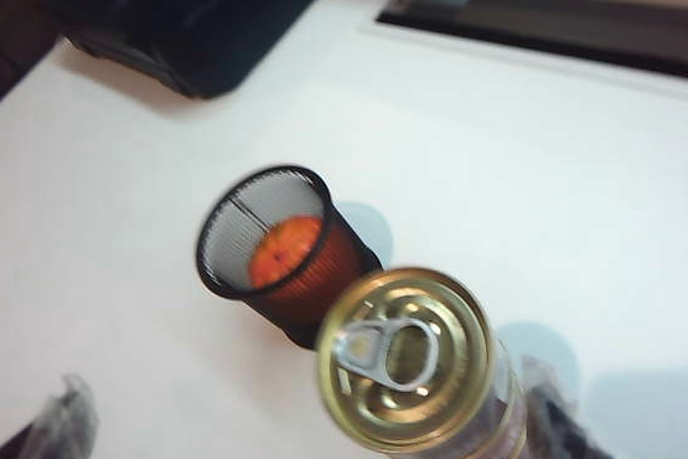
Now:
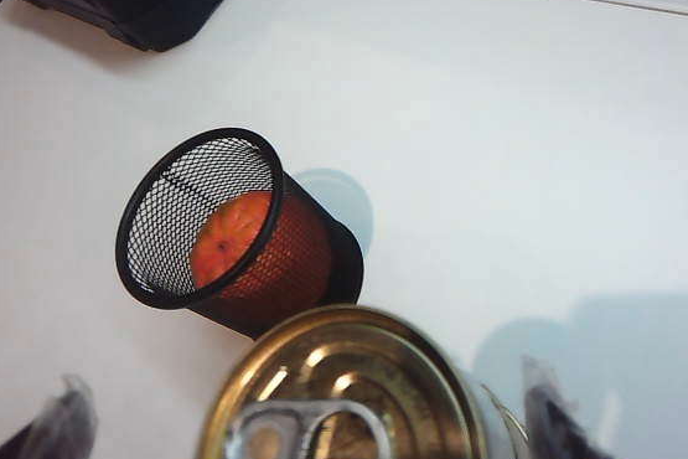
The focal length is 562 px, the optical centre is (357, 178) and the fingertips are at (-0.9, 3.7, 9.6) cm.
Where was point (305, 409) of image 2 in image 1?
[385, 324]
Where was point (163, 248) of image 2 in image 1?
[227, 255]
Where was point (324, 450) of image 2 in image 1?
[397, 348]
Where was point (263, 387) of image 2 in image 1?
[357, 315]
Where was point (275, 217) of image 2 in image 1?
[324, 236]
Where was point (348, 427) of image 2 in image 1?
[413, 335]
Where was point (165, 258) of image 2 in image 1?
[229, 263]
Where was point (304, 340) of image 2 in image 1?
[382, 288]
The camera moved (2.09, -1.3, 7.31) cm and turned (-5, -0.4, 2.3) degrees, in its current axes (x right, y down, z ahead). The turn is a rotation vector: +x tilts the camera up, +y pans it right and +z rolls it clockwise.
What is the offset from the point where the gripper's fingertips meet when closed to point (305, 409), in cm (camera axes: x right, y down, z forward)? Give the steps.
Match in image 1: (385, 324)
Lens distortion: small
Without the rotation = (385, 324) rotated by (5, 0.4, -2.3) degrees = (393, 271)
Shift in y = 271 - 409 = -138 px
Pixels from centre = 271 - 178 = 93 px
Depth = (focal length * move down - pixels from centre * move ahead) / shift = (562 * (-1.3) - 93 * 7.31) / (-138) = (-730.6 - 679.83) / (-138) = -1410.43 / (-138) = 10.2 cm
Right of the camera = (x - centre x) * depth / focal length = (305 - 357) * 10.2 / 562 = -0.9 cm
Down from the camera = (y - centre y) * depth / focal length = (409 - 178) * 10.2 / 562 = 4.2 cm
From the fingertips = (right, down, depth) - fingertips = (-0.9, 4.2, 10.2) - (-0.9, 3.7, 9.6) = (0.0, 0.5, 0.6) cm
Between the fingers? yes
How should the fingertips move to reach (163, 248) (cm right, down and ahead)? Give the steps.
Match in image 1: (227, 255)
Lens distortion: small
Without the rotation = (227, 255) rotated by (5, 0.4, -2.3) degrees = (234, 210)
Shift in x = 234 - 163 = 71 px
Pixels from centre = 234 - 357 = -123 px
Depth = (focal length * move right - pixels from centre * move ahead) / shift = (562 * 2.09 - (-123) * 7.31) / 71 = (1174.58 - (-899.13)) / 71 = 2073.71 / 71 = 29.2 cm
Right of the camera = (x - centre x) * depth / focal length = (163 - 357) * 29.2 / 562 = -10.1 cm
Down from the camera = (y - centre y) * depth / focal length = (248 - 178) * 29.2 / 562 = 3.6 cm
From the fingertips = (right, down, depth) - fingertips = (-10.1, 3.6, 29.2) - (-0.9, 3.7, 9.6) = (-9.2, -0.1, 19.6) cm
Between the fingers? no
